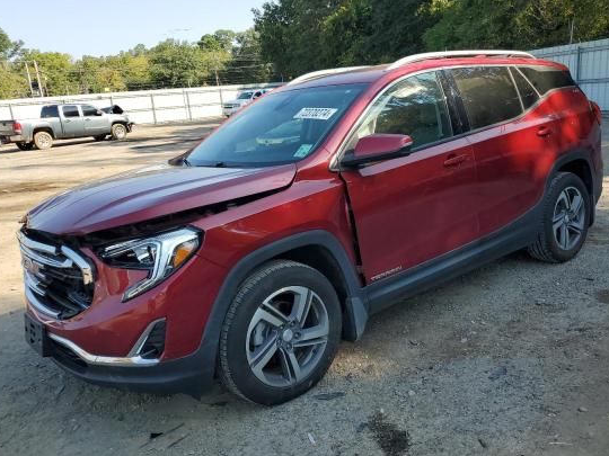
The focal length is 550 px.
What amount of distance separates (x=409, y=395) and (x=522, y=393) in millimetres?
614

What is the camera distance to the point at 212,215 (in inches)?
109

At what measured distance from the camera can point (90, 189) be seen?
3.29 metres

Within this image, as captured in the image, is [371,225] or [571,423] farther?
[371,225]

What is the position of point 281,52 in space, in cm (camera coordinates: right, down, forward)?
(-231, -1763, 5527)

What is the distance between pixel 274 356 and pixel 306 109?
1648mm

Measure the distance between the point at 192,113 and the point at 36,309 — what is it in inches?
1757

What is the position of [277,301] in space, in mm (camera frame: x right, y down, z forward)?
(-148, 409, 3069)

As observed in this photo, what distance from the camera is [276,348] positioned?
303 centimetres

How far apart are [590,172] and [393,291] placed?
8.77ft

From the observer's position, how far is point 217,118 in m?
45.2

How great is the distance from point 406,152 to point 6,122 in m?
23.6

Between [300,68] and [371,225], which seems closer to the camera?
[371,225]

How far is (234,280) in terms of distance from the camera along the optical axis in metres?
2.77

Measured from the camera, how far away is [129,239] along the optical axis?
2651mm

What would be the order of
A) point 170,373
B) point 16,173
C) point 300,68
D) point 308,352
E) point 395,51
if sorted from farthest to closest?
point 300,68 → point 395,51 → point 16,173 → point 308,352 → point 170,373

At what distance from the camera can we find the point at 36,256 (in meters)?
3.02

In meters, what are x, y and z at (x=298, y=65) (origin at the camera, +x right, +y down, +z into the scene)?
(-0.59, -15.50, 52.62)

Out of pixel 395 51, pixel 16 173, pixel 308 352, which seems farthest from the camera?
pixel 395 51

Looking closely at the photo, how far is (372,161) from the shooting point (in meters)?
3.24

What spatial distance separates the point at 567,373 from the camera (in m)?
3.17

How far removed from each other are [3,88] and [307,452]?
75075 millimetres

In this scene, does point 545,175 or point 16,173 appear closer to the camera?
point 545,175
